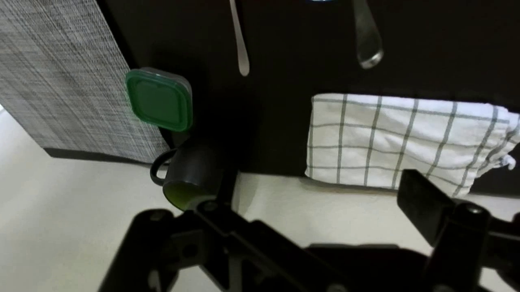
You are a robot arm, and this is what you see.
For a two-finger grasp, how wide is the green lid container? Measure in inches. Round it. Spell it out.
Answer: Four inches.
